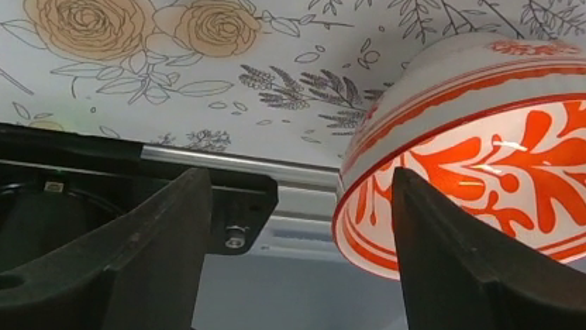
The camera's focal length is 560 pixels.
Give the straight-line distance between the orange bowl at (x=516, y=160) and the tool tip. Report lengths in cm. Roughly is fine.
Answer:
12 cm
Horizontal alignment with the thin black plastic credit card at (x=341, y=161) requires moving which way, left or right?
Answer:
I can't find the thin black plastic credit card in this picture.
